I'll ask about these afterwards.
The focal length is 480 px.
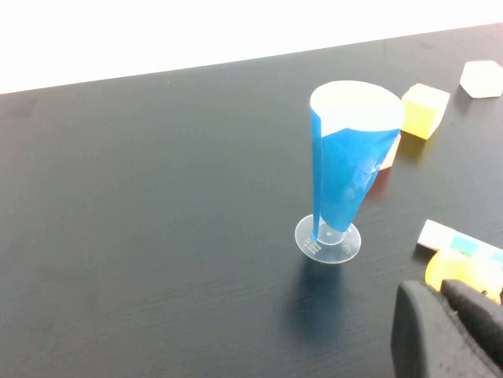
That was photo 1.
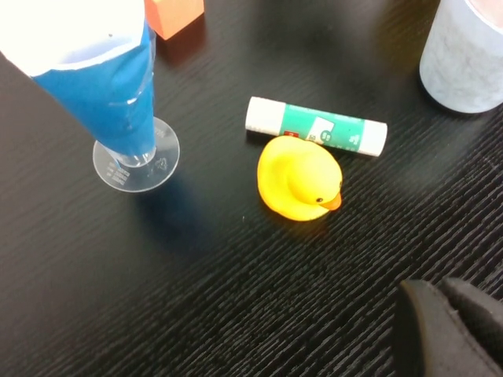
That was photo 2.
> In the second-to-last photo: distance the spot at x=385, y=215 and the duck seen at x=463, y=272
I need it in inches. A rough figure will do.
~4 inches
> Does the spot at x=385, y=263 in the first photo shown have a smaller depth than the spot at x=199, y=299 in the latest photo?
no
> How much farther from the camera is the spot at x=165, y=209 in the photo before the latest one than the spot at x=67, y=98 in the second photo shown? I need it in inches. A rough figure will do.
9 inches
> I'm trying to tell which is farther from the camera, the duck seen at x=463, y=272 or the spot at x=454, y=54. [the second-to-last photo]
the spot at x=454, y=54
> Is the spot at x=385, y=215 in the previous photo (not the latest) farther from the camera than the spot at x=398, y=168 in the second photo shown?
yes
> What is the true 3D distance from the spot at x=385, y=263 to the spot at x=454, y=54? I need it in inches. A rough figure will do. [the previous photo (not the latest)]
~16 inches
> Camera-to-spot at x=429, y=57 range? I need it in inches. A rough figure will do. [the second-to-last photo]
~25 inches
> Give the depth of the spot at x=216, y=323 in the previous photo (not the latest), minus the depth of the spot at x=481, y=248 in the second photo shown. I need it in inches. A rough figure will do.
2 inches
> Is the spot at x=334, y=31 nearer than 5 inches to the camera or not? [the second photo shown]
no
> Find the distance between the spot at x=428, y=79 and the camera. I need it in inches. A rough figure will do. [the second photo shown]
~12 inches
